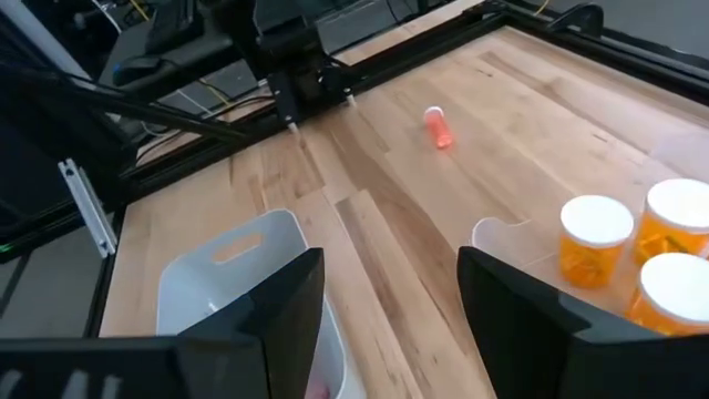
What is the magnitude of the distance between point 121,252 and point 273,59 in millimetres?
355

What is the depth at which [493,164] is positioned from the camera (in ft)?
1.368

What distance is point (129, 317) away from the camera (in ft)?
1.374

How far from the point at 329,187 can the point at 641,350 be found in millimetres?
438

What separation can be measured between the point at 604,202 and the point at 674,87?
265 mm

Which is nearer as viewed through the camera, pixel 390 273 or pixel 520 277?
pixel 520 277

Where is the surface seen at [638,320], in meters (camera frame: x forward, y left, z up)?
(0.238, -0.184, -0.082)

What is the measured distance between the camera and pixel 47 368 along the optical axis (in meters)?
0.035

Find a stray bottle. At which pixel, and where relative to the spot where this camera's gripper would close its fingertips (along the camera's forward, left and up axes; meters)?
[439,126], offset (0.356, -0.088, 0.111)

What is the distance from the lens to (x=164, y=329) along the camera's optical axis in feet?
0.968

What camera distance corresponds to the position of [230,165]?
0.580 meters

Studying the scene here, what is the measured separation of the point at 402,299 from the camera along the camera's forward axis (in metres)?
0.335

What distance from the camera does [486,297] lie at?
0.085 meters

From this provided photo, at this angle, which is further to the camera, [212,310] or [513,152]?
[513,152]

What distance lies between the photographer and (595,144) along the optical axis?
0.393 m

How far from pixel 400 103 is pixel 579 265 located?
1.186 feet

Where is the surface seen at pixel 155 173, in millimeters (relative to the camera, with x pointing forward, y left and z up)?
(603, 351, 42)

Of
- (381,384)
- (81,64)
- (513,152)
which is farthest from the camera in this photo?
(81,64)
